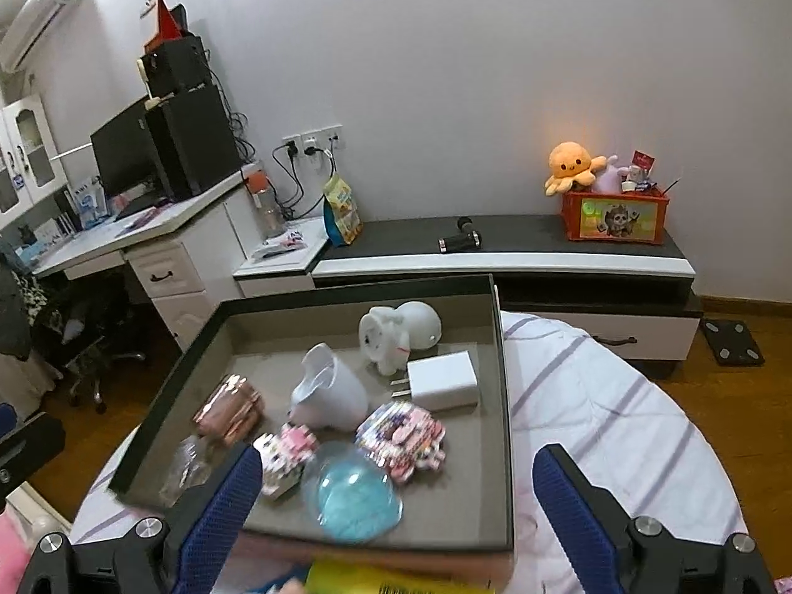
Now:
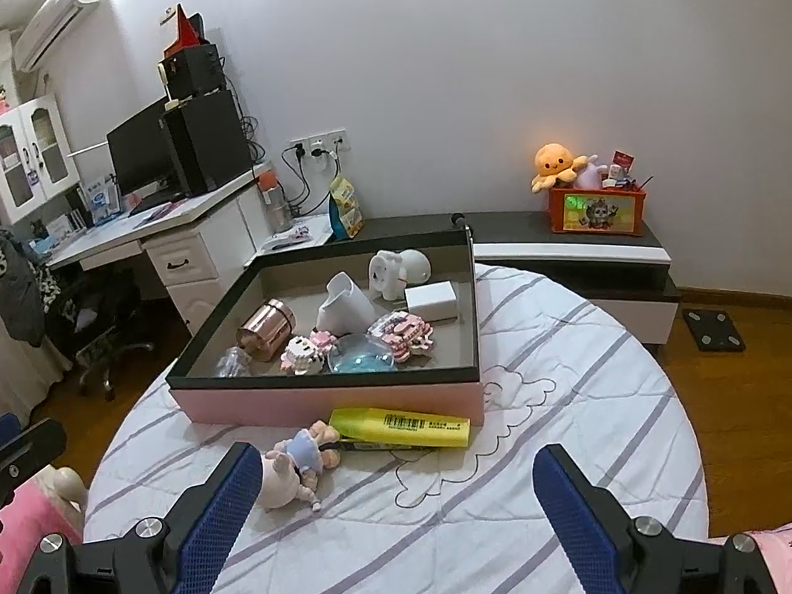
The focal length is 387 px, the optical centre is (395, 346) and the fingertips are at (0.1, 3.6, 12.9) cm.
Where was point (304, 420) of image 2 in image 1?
[276, 563]
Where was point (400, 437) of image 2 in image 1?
out of view
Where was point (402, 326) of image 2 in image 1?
[404, 431]
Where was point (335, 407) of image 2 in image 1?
[314, 561]
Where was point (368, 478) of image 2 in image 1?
out of view
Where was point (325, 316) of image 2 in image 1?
[300, 410]
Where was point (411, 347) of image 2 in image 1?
[415, 463]
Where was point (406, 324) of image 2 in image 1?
[410, 429]
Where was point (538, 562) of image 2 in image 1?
out of view
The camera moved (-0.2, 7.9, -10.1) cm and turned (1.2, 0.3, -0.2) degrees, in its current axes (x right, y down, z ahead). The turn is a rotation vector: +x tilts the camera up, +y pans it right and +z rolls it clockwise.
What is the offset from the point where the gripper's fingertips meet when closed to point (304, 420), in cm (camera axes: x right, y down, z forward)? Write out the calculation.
In image 1: (276, 563)
Lens distortion: too large to triangulate
Estimated depth ≈ 30.8 cm
Right of the camera ≈ -7.4 cm
Down from the camera ≈ 6.1 cm
Offset = (right, down, depth) - fingertips = (-7.4, 6.1, 30.8) - (0.1, 3.6, 12.9) = (-7.5, 2.5, 17.9) cm
Between the fingers? no
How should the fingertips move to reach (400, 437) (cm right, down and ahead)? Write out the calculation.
In image 1: out of view, so can't triangulate
Estimated depth ≈ 26.3 cm
Right of the camera = (x - centre x) * depth / focal length = (400 - 395) * 26.3 / 387 = 0.3 cm
Down from the camera = (y - centre y) * depth / focal length = (437 - 346) * 26.3 / 387 = 6.2 cm
Offset = (right, down, depth) - fingertips = (0.3, 6.2, 26.3) - (0.1, 3.6, 12.9) = (0.2, 2.6, 13.4) cm
Between the fingers? no
